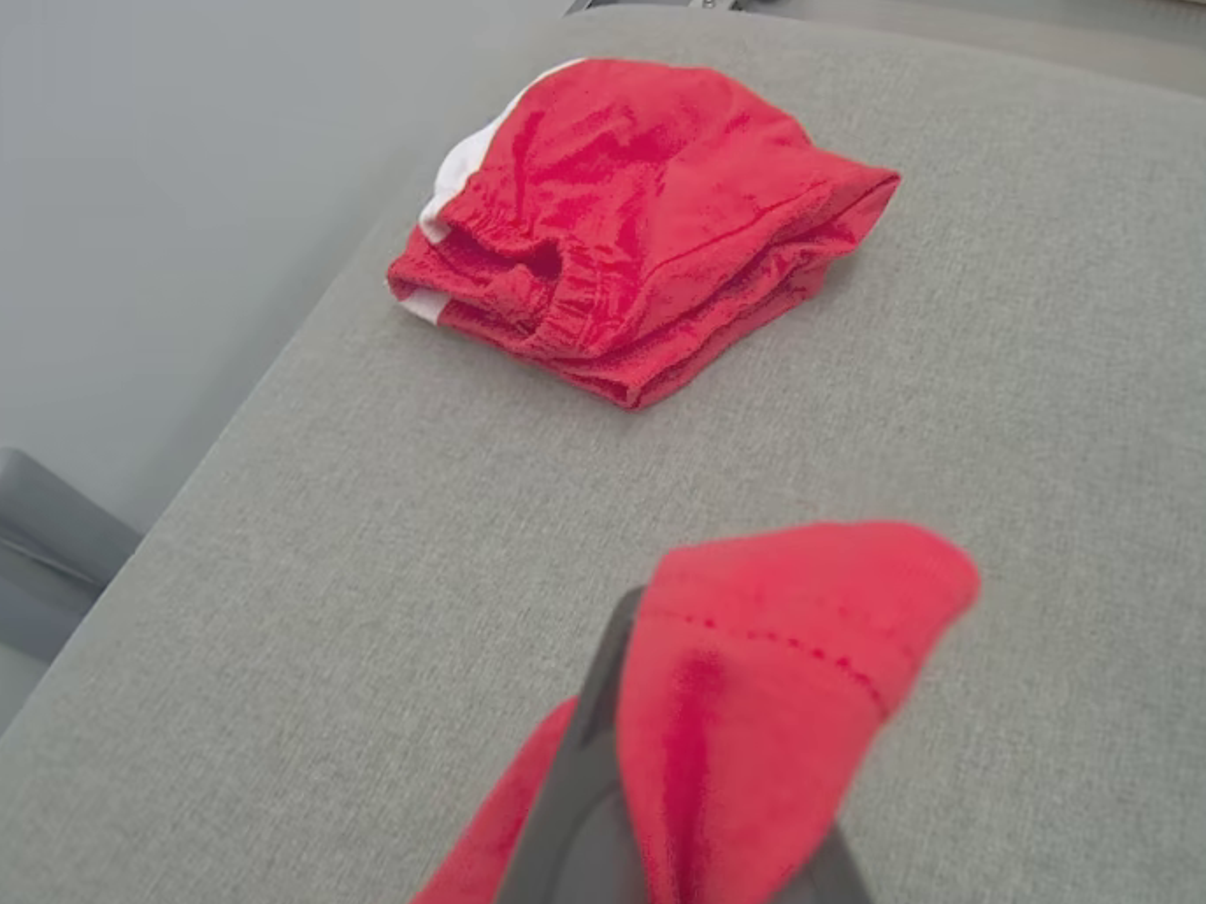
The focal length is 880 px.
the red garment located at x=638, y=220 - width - 166mm
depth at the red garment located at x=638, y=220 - 351mm
